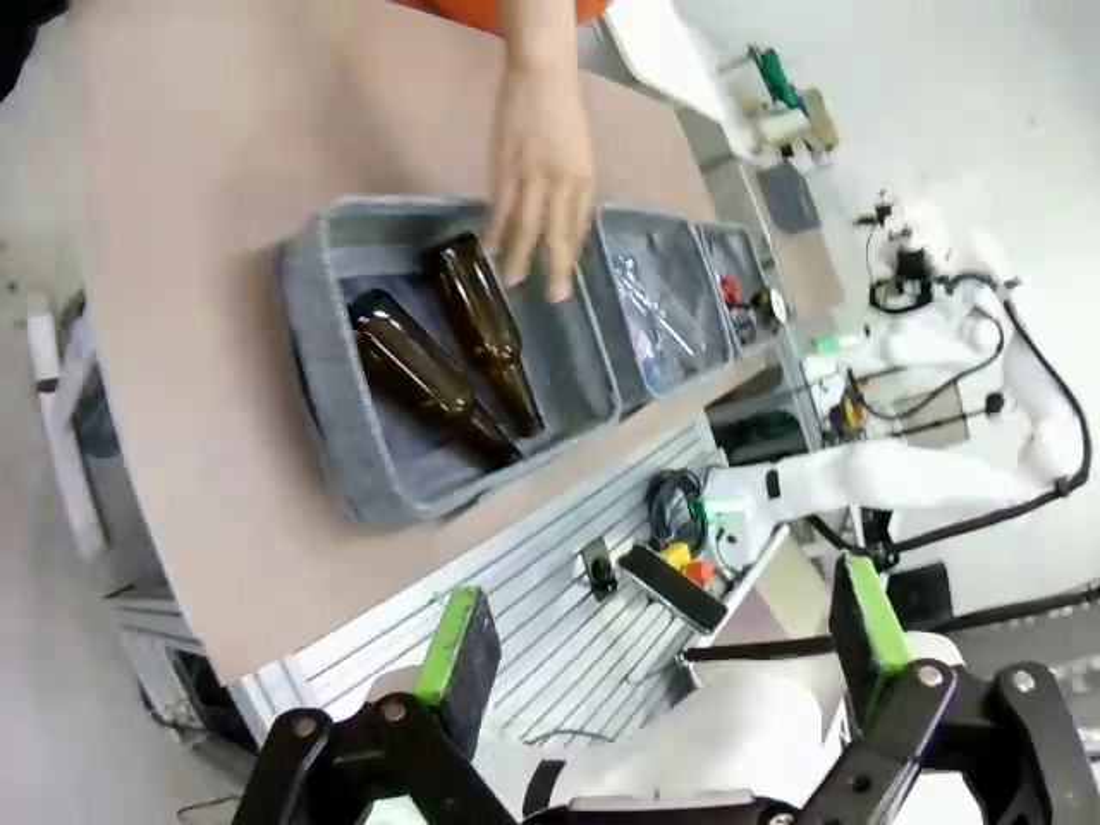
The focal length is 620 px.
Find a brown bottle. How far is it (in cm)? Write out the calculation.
Position in the image: (403, 360)
Edges: (405, 410), (454, 363)
Apparent size = √((454 − 405)² + (410 − 363)²) = 68 px
True size ≈ 5.3 cm
Distance from the camera = focal length × true size ÷ apparent size = 620 × 5.3 ÷ 68 = 48.3 cm
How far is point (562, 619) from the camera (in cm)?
80.2
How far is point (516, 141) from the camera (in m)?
0.451
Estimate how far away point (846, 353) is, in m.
2.096
